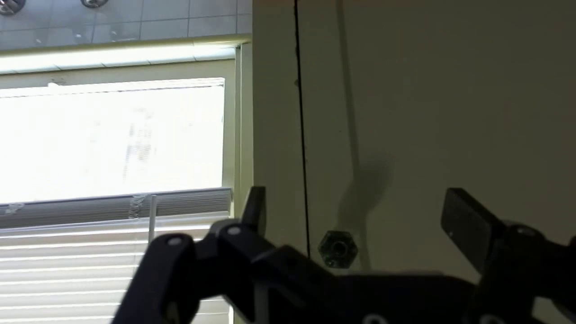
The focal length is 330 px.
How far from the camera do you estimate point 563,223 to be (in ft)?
0.90

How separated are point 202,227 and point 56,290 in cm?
29.0

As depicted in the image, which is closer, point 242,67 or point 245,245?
point 245,245

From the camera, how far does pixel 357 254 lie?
270 mm

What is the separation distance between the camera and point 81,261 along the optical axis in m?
0.61

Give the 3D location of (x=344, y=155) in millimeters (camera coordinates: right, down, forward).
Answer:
(48, -7, 294)

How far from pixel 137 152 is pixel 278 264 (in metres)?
0.74

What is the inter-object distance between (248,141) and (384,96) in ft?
1.33

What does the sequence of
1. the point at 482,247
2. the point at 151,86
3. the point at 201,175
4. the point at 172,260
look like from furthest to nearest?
the point at 151,86 → the point at 201,175 → the point at 482,247 → the point at 172,260

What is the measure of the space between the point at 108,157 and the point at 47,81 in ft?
0.83

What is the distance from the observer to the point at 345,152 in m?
0.29

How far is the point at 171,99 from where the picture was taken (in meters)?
0.78

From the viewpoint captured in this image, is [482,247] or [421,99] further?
[421,99]

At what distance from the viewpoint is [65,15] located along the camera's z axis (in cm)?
76.4

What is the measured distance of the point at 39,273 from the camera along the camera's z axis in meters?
0.61

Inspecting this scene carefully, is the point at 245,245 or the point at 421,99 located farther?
the point at 421,99

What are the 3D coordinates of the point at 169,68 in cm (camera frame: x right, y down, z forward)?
(-28.5, -22.5, 78.1)

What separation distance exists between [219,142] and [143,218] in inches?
8.95

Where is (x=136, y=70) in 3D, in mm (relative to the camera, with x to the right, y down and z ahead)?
(-366, -220, 784)

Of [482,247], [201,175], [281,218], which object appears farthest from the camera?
[201,175]

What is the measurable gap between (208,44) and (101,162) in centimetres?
35.8

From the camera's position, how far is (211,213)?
0.61 m

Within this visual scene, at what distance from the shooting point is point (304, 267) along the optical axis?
0.09 metres
